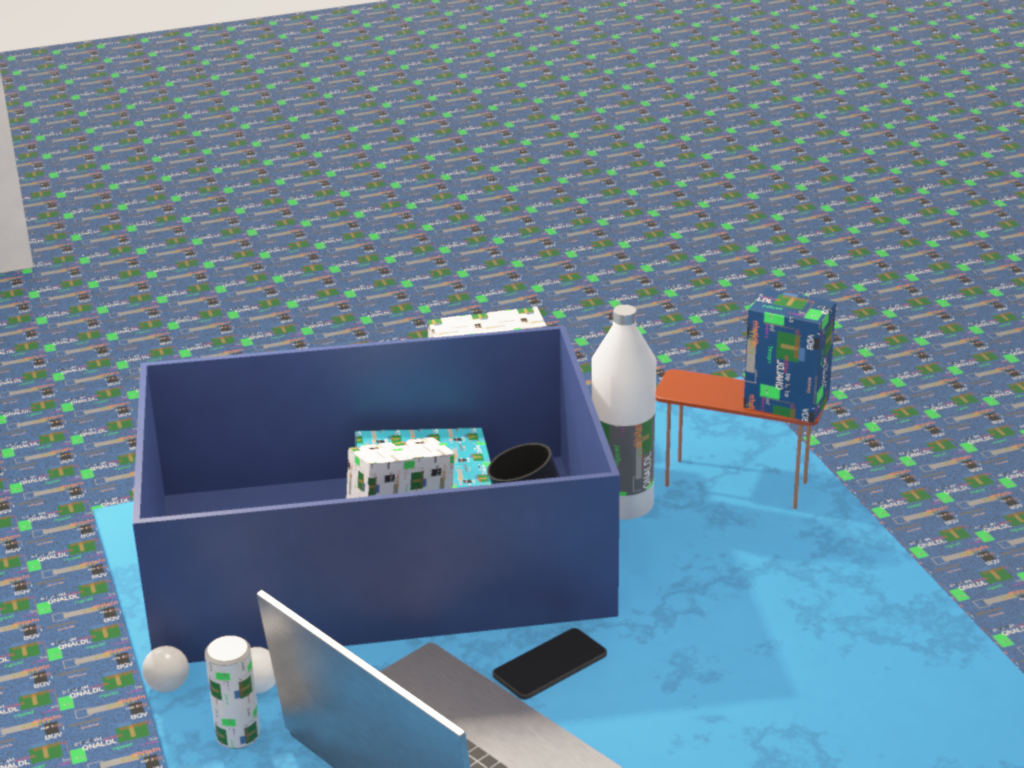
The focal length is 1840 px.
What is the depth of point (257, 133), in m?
5.886
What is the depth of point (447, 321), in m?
2.681
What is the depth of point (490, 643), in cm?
236.6
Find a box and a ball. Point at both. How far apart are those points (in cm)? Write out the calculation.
Box: at (399, 468), depth ~ 240.6 cm
Ball: at (165, 669), depth ~ 226.2 cm
Gap in the image plane ~ 36.7 cm
Depth gap = 240.6 - 226.2 = 14.4 cm
Distance = sqrt(gap in the image plane**2 + depth gap**2) = sqrt(36.7**2 + 14.4**2) = 39.4 cm
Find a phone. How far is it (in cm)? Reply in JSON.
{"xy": [549, 663], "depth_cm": 231.5}
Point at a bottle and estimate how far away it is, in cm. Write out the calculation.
Position in the image: (628, 408)
Opposite edges: (597, 412), (654, 412)
Apparent size = 654 - 597 = 57 px
Actual size ~ 7.8 cm
Depth = focal length * actual size / apparent size = 1840 * 7.8 / 57 = 251.8 cm
